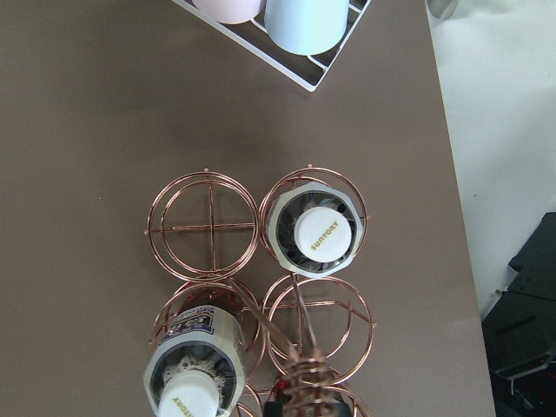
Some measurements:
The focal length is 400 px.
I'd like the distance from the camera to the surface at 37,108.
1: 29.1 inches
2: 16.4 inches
2
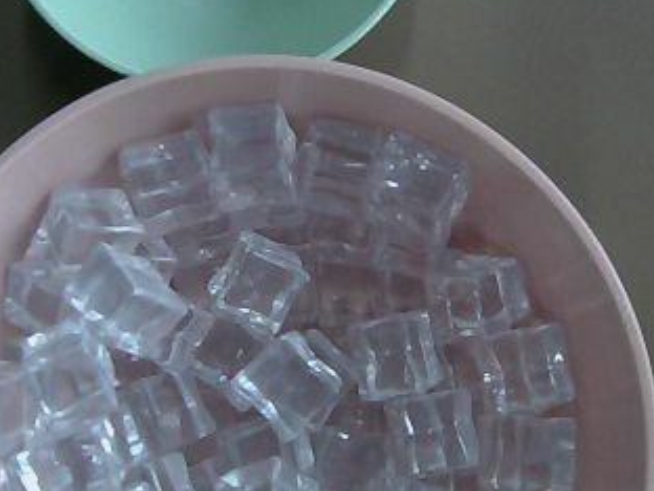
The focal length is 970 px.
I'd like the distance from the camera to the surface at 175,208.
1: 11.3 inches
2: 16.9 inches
1
